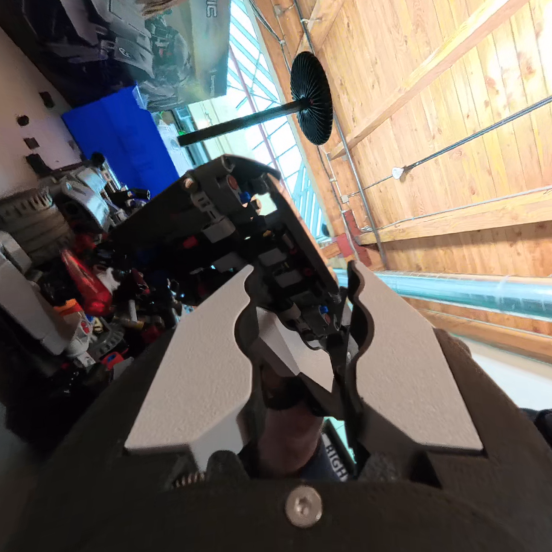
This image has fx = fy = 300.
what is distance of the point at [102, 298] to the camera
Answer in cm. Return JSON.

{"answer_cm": 11.4}

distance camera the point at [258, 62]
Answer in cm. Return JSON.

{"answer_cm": 488.6}

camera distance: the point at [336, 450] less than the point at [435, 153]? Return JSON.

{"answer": true}

